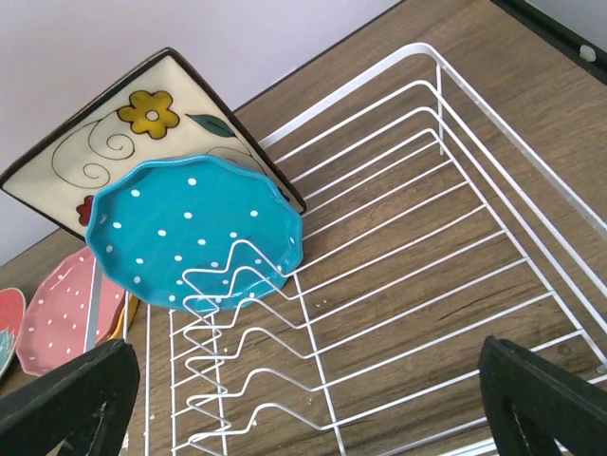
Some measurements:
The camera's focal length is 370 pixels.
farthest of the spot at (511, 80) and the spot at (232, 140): the spot at (511, 80)
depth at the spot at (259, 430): 347 millimeters
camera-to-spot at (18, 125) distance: 595 millimeters
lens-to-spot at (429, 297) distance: 332 millimeters
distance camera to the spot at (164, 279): 385 millimeters
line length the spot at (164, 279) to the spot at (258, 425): 172 millimeters
